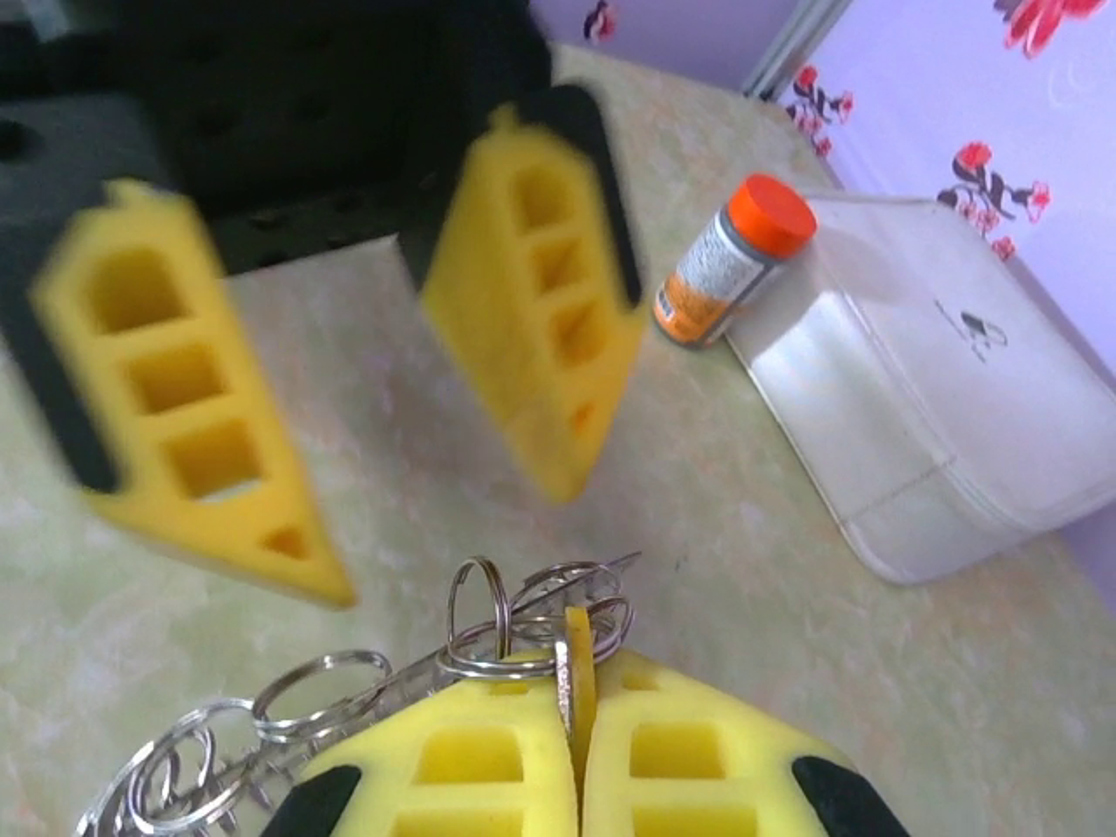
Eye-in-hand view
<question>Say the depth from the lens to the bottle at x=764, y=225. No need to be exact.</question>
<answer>Approx. 38 centimetres</answer>
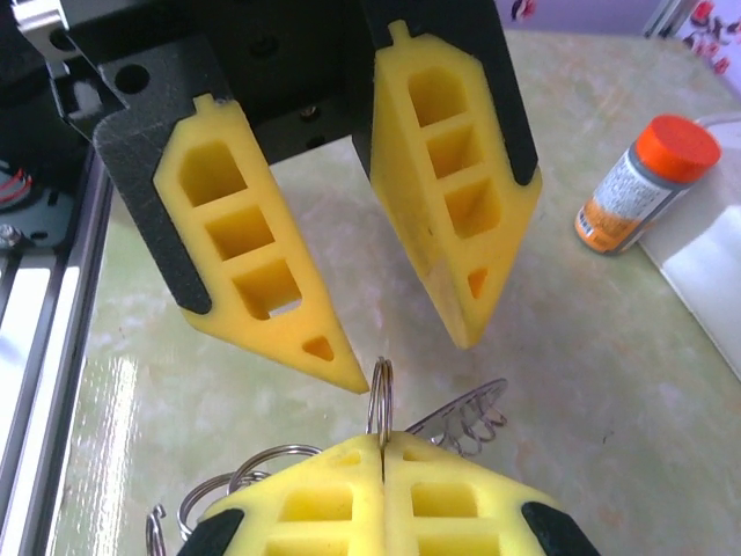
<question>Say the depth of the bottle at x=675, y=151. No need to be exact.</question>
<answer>Approx. 30 centimetres</answer>
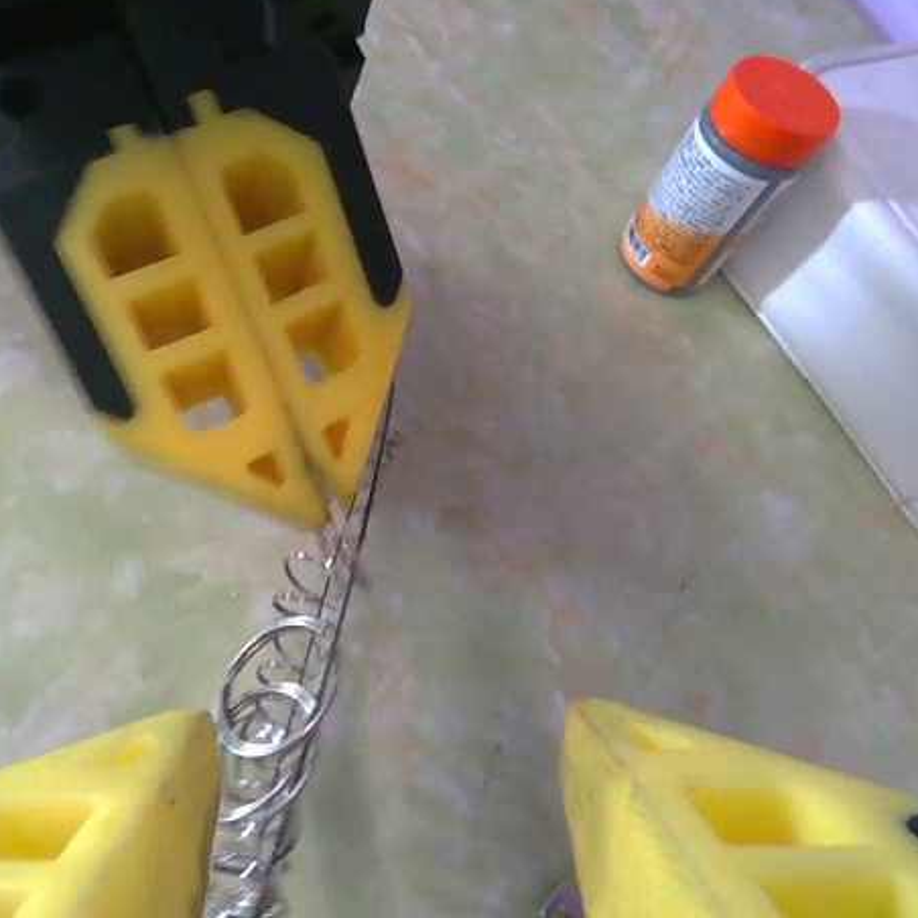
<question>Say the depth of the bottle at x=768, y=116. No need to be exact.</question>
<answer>Approx. 33 centimetres</answer>
